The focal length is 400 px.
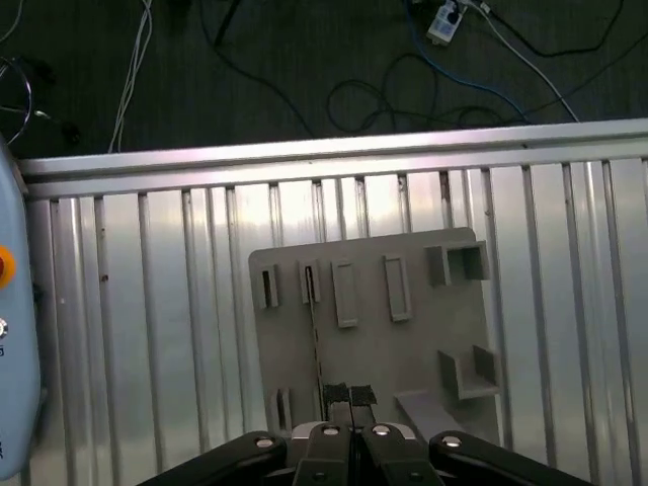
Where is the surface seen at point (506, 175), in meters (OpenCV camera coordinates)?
(0.173, -0.068, 0.377)

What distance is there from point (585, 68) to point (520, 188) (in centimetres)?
120.1

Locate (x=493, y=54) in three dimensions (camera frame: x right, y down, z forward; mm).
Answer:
(530, -605, 1238)

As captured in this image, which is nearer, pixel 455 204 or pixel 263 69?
pixel 455 204

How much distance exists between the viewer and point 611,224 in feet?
1.25

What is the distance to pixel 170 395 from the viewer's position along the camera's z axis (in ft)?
1.18

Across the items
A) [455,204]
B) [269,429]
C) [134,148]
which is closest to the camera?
[269,429]

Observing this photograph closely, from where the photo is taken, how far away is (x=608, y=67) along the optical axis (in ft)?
4.12

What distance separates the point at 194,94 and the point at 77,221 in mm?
964

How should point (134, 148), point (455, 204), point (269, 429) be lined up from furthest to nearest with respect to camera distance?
point (134, 148)
point (455, 204)
point (269, 429)

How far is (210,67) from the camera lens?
1209 millimetres

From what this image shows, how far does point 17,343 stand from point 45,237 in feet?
0.32

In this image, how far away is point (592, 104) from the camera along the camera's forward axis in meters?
1.25

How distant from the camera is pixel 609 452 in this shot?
371 millimetres

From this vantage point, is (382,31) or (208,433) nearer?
(208,433)

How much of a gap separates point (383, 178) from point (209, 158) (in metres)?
0.16

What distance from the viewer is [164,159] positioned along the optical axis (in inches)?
14.35

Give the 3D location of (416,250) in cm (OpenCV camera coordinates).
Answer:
(8.4, 0.2, 36.4)

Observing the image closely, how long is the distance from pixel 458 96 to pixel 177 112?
857mm

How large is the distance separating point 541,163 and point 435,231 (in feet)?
0.41

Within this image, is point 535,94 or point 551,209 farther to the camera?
point 535,94

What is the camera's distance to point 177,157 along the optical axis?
36.5cm

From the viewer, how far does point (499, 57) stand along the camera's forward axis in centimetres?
123.8
